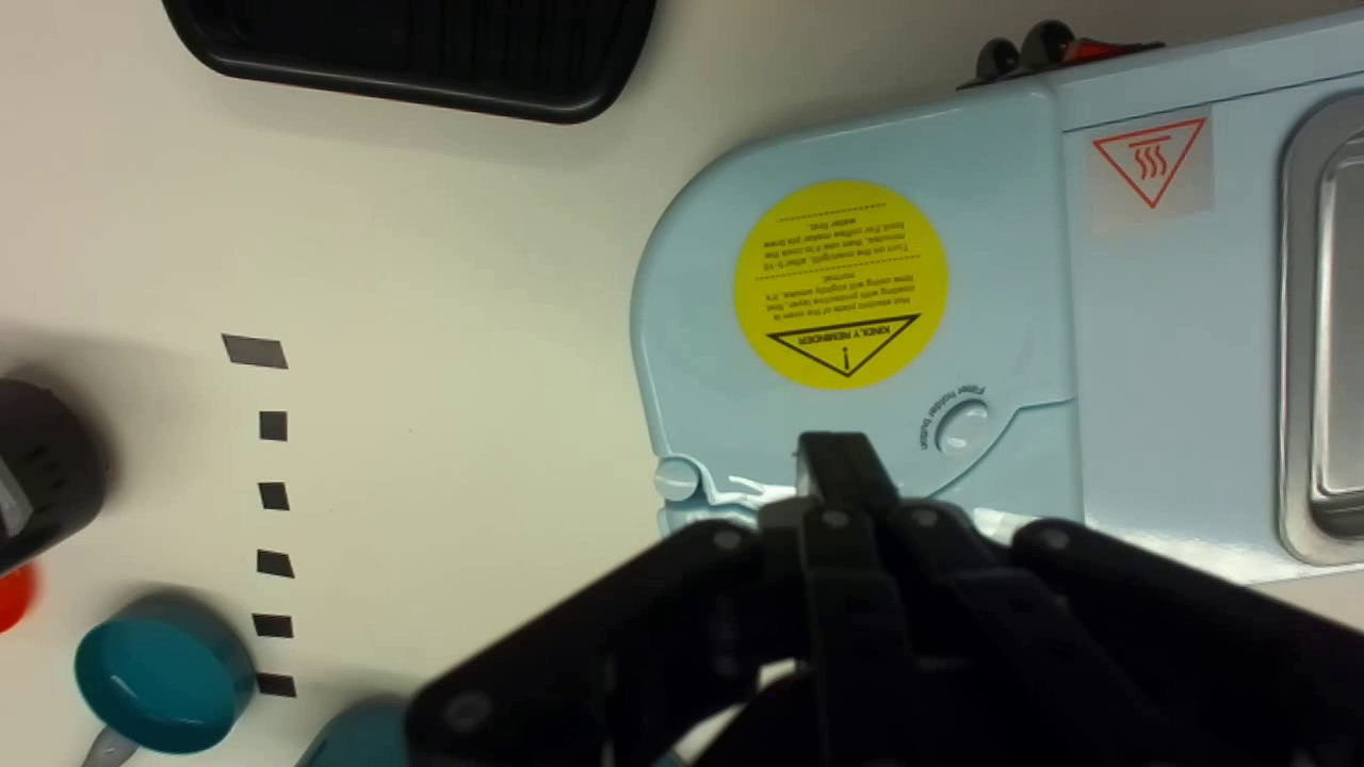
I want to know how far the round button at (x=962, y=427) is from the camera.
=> 248 mm
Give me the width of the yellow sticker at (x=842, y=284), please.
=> 64 mm
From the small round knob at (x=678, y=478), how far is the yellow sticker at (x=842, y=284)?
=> 83 mm
